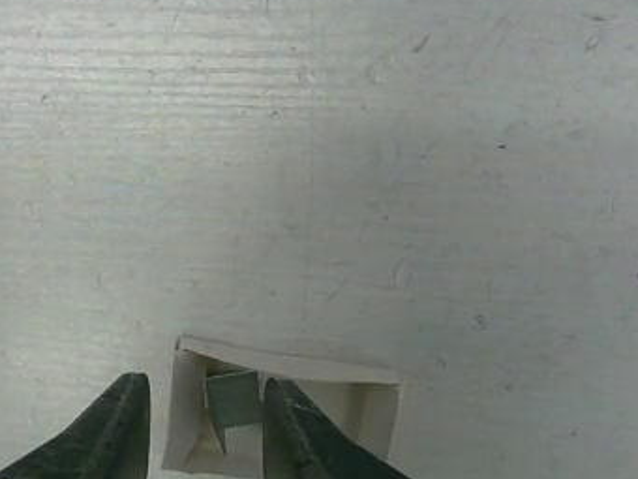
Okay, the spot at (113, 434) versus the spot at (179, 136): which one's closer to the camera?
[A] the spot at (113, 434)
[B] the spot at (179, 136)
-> A
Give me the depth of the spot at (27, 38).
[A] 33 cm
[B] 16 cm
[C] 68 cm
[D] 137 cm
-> B
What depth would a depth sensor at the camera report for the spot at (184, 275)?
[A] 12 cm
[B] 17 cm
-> B
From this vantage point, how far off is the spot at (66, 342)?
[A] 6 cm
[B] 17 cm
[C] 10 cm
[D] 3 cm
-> B
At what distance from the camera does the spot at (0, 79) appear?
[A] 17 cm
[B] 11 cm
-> A
